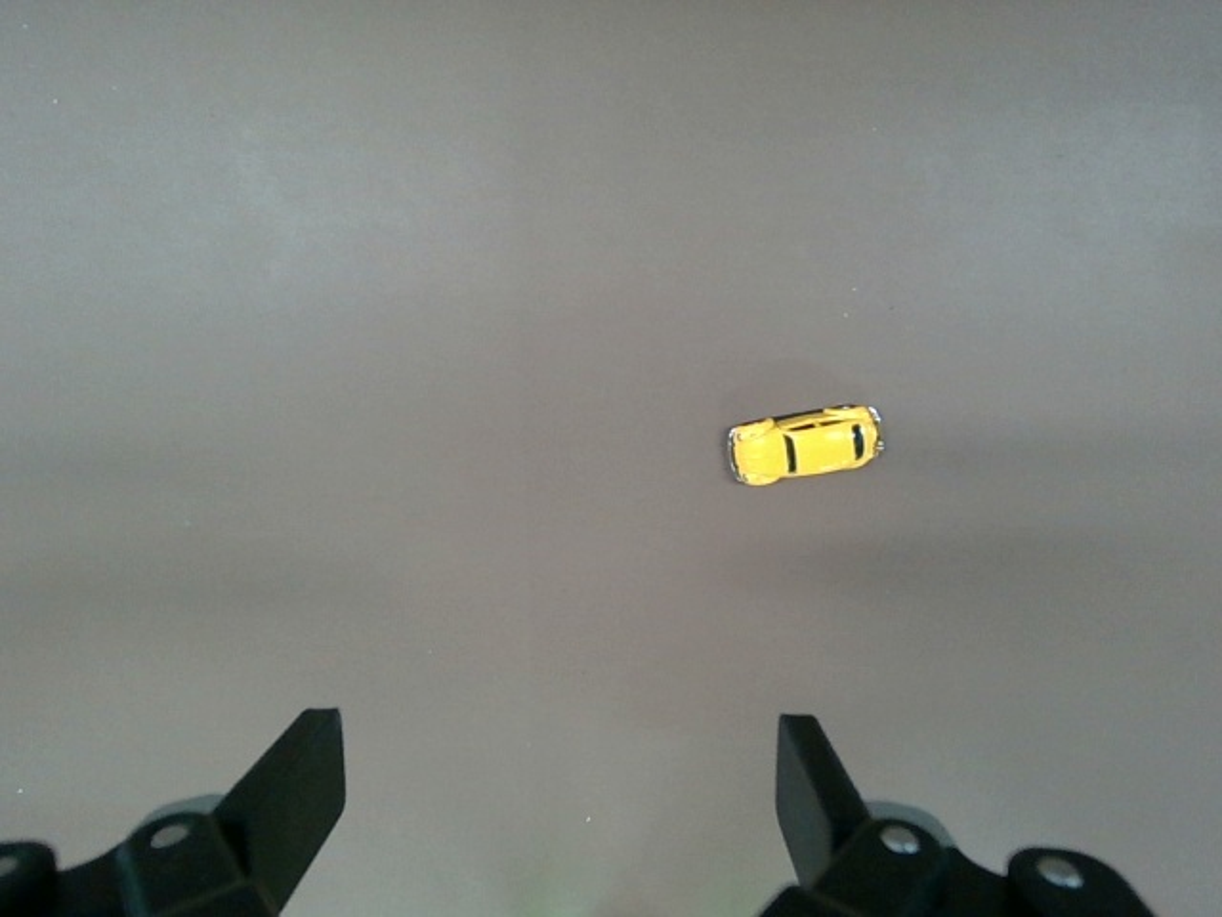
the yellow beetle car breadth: 4.5cm
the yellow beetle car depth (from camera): 53.0cm
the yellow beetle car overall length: 11.2cm
